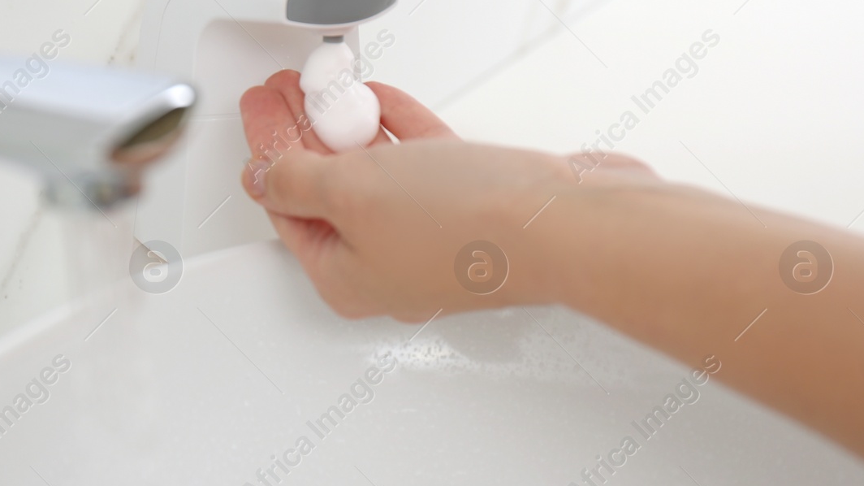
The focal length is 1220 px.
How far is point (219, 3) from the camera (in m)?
0.523
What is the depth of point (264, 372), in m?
0.477
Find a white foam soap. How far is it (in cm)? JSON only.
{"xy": [339, 97], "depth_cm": 53.6}
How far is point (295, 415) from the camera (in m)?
0.476
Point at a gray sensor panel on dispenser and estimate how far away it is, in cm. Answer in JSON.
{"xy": [343, 2], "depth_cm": 50.9}
